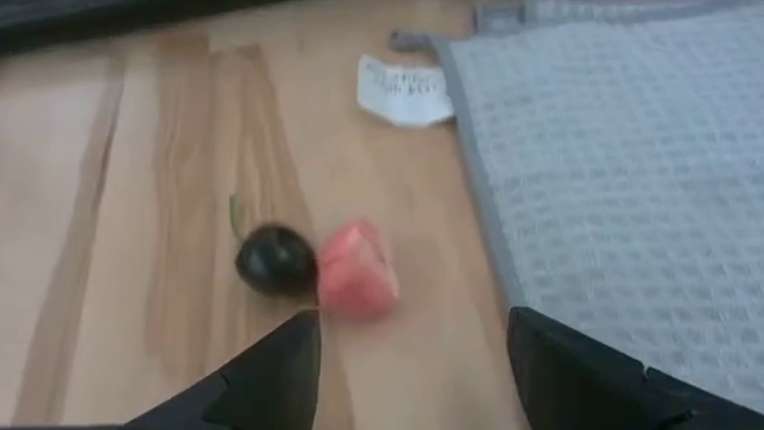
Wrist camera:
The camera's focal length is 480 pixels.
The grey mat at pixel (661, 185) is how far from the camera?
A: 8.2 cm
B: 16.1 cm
B
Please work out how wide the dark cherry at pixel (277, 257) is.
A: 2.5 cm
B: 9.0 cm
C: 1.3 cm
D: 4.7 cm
A
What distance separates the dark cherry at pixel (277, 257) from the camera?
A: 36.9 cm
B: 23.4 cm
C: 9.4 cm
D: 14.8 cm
D
